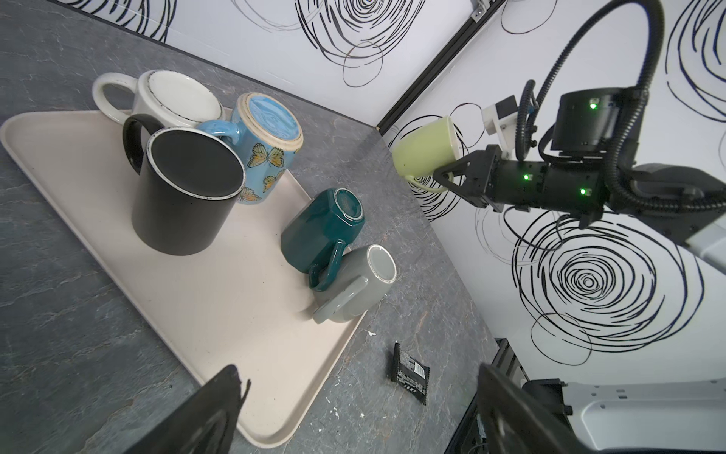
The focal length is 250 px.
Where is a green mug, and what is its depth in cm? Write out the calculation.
Pixel: (427, 150)
Edge pixels: (398, 174), (459, 147)
Apparent size = sqrt((459 - 398)**2 + (174 - 147)**2) = 67 px
Actual size ~ 10.5 cm
Depth = focal length * actual size / apparent size = 250 * 10.5 / 67 = 39.2 cm
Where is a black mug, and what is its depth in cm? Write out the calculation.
Pixel: (190, 169)
Edge pixels: (154, 248), (191, 128)
Apparent size = sqrt((191 - 154)**2 + (248 - 128)**2) = 126 px
Actual size ~ 11.8 cm
Depth = focal length * actual size / apparent size = 250 * 11.8 / 126 = 23.4 cm
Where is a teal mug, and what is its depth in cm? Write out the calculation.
Pixel: (329, 223)
Edge pixels: (296, 268), (359, 200)
Apparent size = sqrt((359 - 296)**2 + (268 - 200)**2) = 93 px
Actual size ~ 12.6 cm
Depth = focal length * actual size / apparent size = 250 * 12.6 / 93 = 33.9 cm
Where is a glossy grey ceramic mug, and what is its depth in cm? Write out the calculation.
Pixel: (361, 284)
Edge pixels: (329, 319), (385, 248)
Apparent size = sqrt((385 - 329)**2 + (319 - 248)**2) = 90 px
Actual size ~ 11.9 cm
Depth = focal length * actual size / apparent size = 250 * 11.9 / 90 = 33.1 cm
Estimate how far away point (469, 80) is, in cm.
72.4
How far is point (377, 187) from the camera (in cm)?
65.0
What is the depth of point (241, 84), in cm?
49.2
